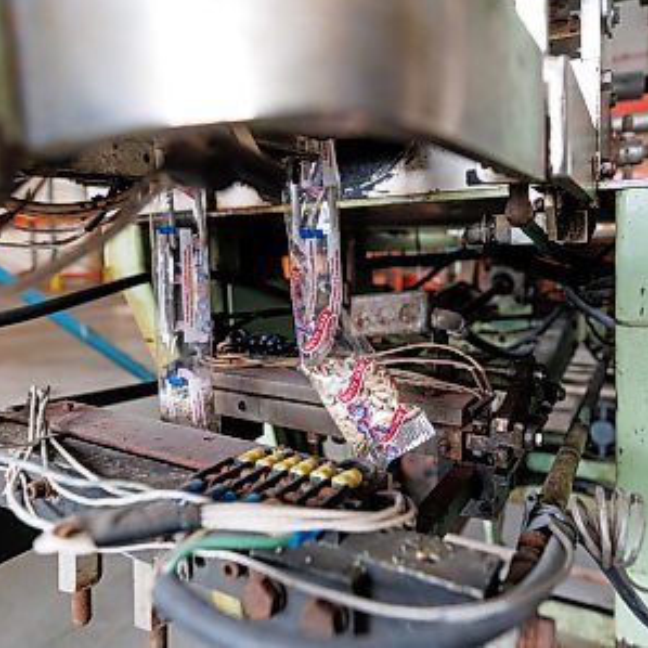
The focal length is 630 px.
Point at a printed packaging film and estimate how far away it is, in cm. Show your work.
Location: (326, 319)
Opposite edges: (293, 170), (382, 462)
Size in the image = sqrt((382 - 293)**2 + (462 - 170)**2) = 305 px
Physical size ~ 30.0 cm
Depth = focal length * physical size / size in the image = 630 * 30.0 / 305 = 62.0 cm
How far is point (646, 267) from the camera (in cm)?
69.6
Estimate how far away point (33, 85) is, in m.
0.30
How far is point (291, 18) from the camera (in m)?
0.28
